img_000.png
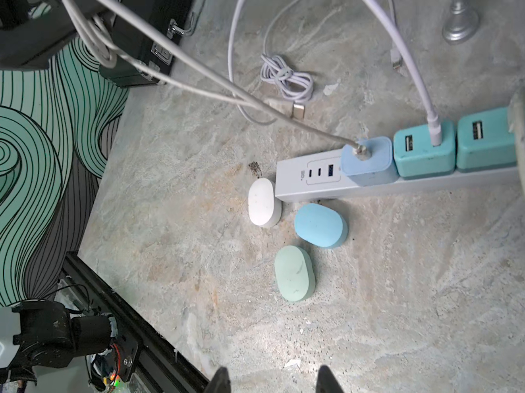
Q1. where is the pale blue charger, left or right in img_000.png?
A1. right

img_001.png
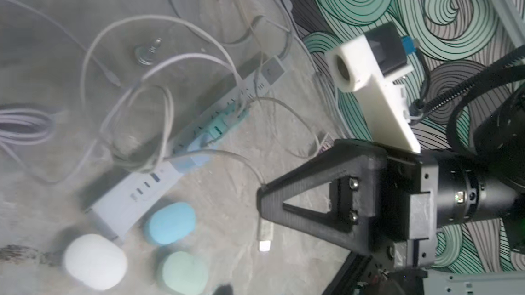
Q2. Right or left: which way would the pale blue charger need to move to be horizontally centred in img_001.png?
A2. right

